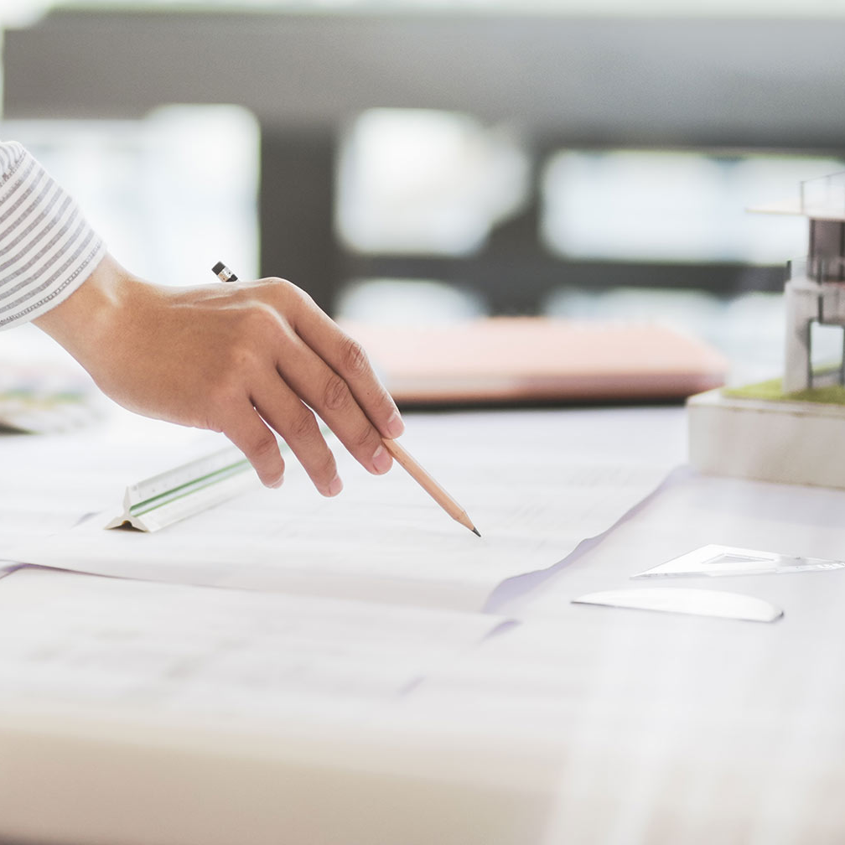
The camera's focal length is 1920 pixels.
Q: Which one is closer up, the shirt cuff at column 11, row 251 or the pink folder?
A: The shirt cuff.
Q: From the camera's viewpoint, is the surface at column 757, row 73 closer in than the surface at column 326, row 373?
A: No.
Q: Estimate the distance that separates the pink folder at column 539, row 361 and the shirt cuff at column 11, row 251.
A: 47.0 cm.
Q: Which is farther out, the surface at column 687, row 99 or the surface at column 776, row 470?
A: The surface at column 687, row 99.
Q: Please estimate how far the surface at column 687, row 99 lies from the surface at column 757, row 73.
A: 6.6 cm.
